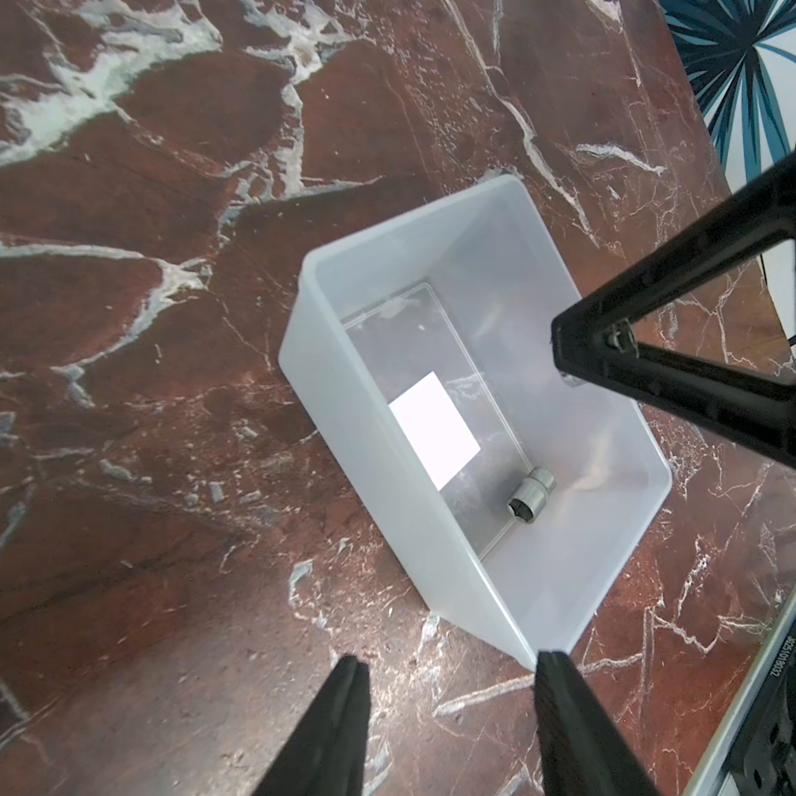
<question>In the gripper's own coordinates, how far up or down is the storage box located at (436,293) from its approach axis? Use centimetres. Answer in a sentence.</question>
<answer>In the gripper's frame, the storage box's up/down displacement from the approach line is 3.0 cm up.</answer>
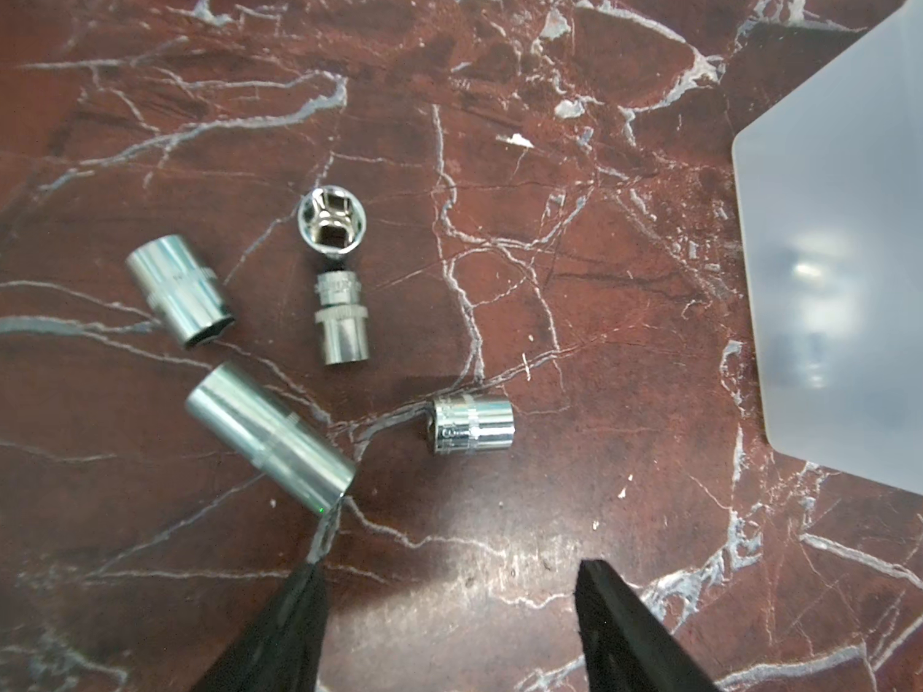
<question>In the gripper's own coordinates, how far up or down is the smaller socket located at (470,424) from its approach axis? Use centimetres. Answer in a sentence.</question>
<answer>In the gripper's frame, the smaller socket located at (470,424)'s up/down displacement from the approach line is 1.2 cm up.</answer>
